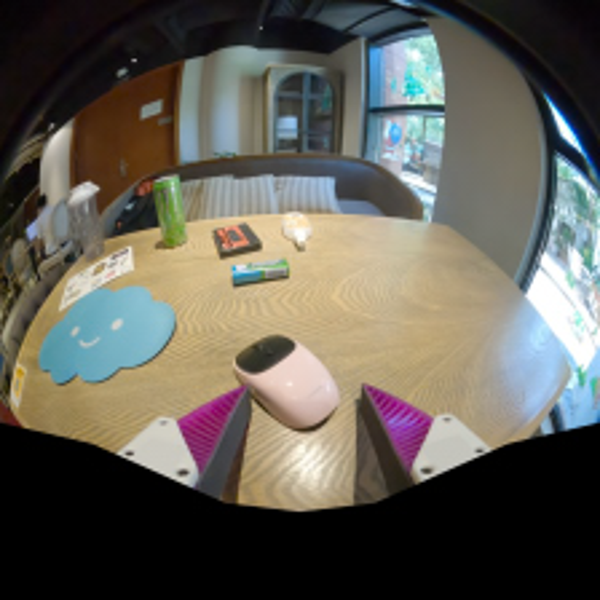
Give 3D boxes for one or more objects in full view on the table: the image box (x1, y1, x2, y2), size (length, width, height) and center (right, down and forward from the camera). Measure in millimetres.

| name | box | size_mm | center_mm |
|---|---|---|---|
| pink computer mouse | [233, 335, 340, 429] | [87, 56, 34] | [-11, 72, 191] |

